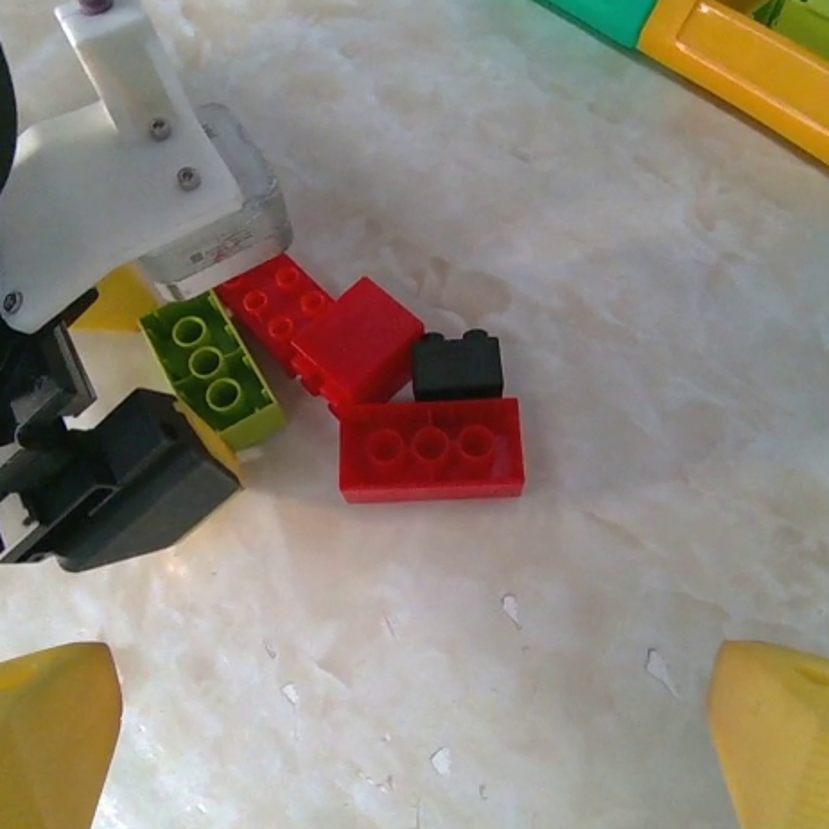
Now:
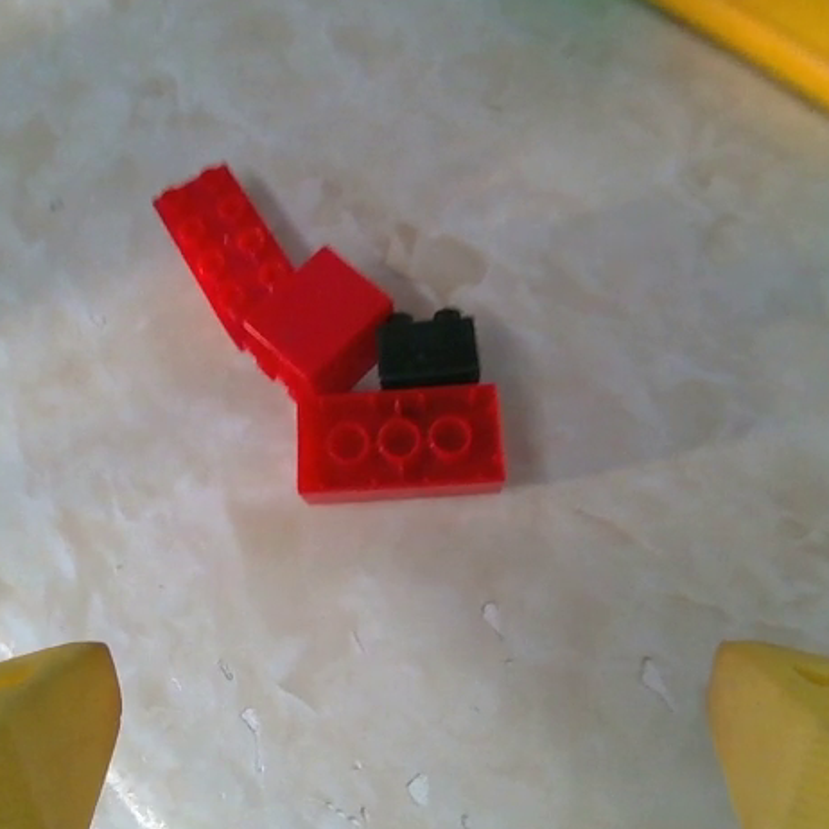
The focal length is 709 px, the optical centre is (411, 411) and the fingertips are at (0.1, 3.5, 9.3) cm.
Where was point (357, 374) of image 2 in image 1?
[394, 388]
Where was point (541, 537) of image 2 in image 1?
[556, 537]
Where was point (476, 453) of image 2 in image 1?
[499, 458]
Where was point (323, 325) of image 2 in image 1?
[364, 344]
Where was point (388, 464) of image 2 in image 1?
[420, 466]
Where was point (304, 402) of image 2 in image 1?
[345, 411]
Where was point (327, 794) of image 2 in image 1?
[358, 762]
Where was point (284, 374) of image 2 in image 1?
[327, 387]
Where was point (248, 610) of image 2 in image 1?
[291, 596]
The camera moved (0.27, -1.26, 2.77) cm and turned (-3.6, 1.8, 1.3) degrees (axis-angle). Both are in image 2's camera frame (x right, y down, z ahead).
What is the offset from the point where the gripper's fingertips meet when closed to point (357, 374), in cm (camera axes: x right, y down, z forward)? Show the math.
Same point in image 1: (394, 388)
Lens distortion: small
With the camera's turn undone = (394, 388) rotated by (3.6, -1.8, -1.3) degrees = (371, 344)
Parallax in y = 344 − 374 = -30 px
Pixels from centre = 344 − 411 = -67 px
Depth = (focal length × move down − pixels from centre × move ahead) / parallax = (709 × (-1.26) − (-67) × 2.77) / (-30) = (-893.34 − (-185.59)) / (-30) = -707.75 / (-30) = 23.6 cm
Right of the camera = (x − centre x) × depth / focal length = (357 − 411) × 23.6 / 709 = -1.8 cm
Down from the camera = (y − centre y) × depth / focal length = (374 − 411) × 23.6 / 709 = -1.2 cm
From the fingertips = (right, down, depth) − fingertips = (-1.8, -1.2, 23.6) − (0.1, 3.5, 9.3) = (-1.9, -4.7, 14.3) cm
Between the fingers? no
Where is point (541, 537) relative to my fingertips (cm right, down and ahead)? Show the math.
Same point in image 1: (556, 537)
Lens distortion: small
With the camera's turn undone = (556, 537) rotated by (3.6, -1.8, -1.3) degrees = (534, 488)
Parallax in y = 488 − 537 = -49 px
Pixels from centre = 488 − 411 = 77 px
Depth = (focal length × move down − pixels from centre × move ahead) / parallax = (709 × (-1.26) − 77 × 2.77) / (-49) = (-893.34 − 213.29) / (-49) = -1106.63 / (-49) = 22.6 cm
Right of the camera = (x − centre x) × depth / focal length = (541 − 411) × 22.6 / 709 = 4.1 cm
Down from the camera = (y − centre y) × depth / focal length = (537 − 411) × 22.6 / 709 = 4.0 cm
From the fingertips = (right, down, depth) − fingertips = (4.1, 4.0, 22.6) − (0.1, 3.5, 9.3) = (4.0, 0.5, 13.3) cm
Between the fingers? no
